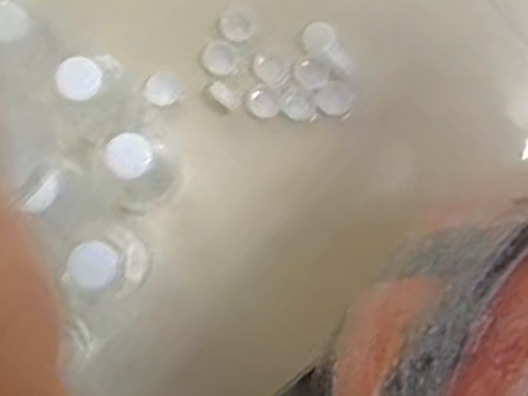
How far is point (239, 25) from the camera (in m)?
0.633
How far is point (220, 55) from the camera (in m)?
0.622
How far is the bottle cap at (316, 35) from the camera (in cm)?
62.1
